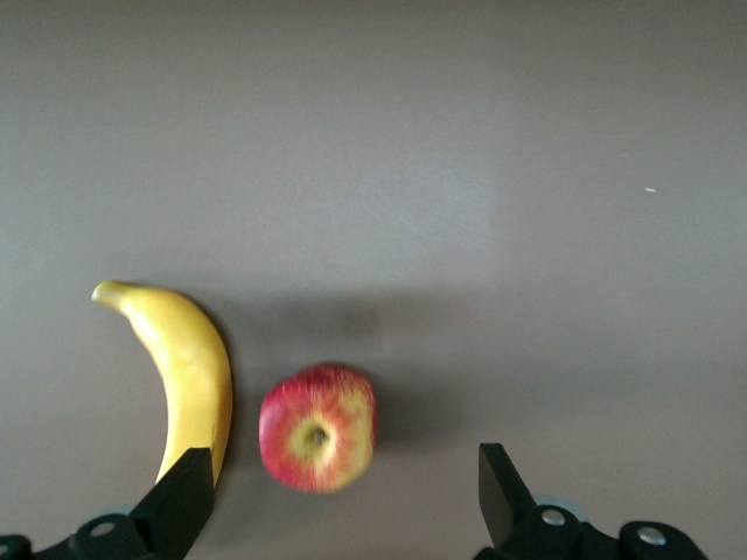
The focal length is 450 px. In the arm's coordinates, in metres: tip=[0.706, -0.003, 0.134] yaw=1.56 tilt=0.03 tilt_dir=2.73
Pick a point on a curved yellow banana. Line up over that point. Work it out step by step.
Curved yellow banana: pixel (182, 341)
Where the gripper would land: (360, 364)
Gap right in the image: about -0.108 m
Gap up in the image: about 0.022 m
Image right, in the arm's axes = (cos(yaw), sin(yaw)) = (cos(1.56), sin(1.56)) = (0.011, 1.000)
Image up, in the arm's axes = (-sin(yaw), cos(yaw)) = (-1.000, 0.011)
Move = gap right * image right + gap up * image up = -0.108 * (0.011, 1.000) + 0.022 * (-1.000, 0.011) = (-0.023, -0.108) m
Goal = tip + move = (0.706, -0.003) + (-0.023, -0.108) = (0.683, -0.111) m
Distance to move = sqrt((-0.023)^2 + (-0.108)^2) = 0.110 m
Lined up already (within 0.02 m)? 0.110 >= 0.02, so no
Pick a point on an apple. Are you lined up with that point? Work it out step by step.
Apple: pixel (318, 417)
Where the gripper would land: (360, 364)
Gap right in the image: about -0.023 m
Gap up in the image: about -0.018 m
Image right, in the arm's axes = (cos(yaw), sin(yaw)) = (cos(1.56), sin(1.56)) = (0.011, 1.000)
Image up, in the arm's axes = (-sin(yaw), cos(yaw)) = (-1.000, 0.011)
Move = gap right * image right + gap up * image up = -0.023 * (0.011, 1.000) + (-0.018) * (-1.000, 0.011) = (0.018, -0.023) m
Goal = tip + move = (0.706, -0.003) + (0.018, -0.023) = (0.724, -0.026) m
Distance to move = sqrt(0.018^2 + (-0.023)^2) = 0.029 m
Lined up (within 0.02 m)? 0.029 >= 0.02, so no
